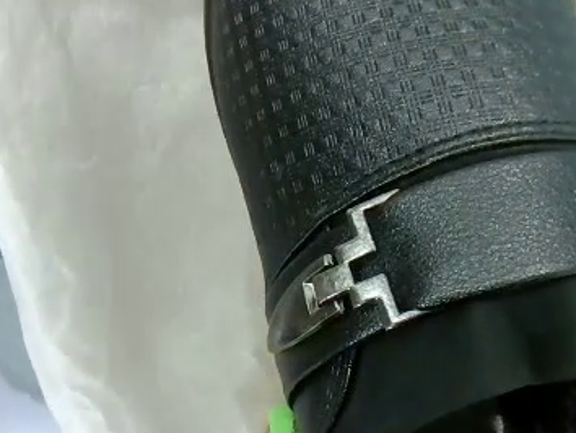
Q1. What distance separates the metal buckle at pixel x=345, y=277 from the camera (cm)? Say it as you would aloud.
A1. eleven centimetres

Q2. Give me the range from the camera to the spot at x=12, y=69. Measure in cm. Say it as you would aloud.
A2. seventeen centimetres

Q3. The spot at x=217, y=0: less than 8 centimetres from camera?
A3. no

